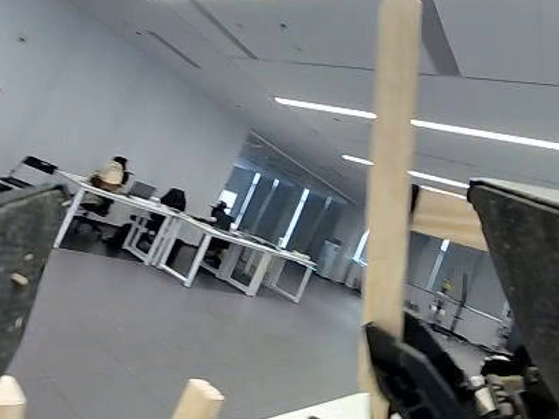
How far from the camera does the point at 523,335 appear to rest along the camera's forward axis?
77 millimetres

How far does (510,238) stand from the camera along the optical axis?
7.9 cm

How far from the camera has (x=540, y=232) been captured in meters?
0.07

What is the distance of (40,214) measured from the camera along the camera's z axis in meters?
0.09

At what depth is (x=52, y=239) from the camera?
9.3 centimetres

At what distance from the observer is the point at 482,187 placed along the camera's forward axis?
3.49 inches
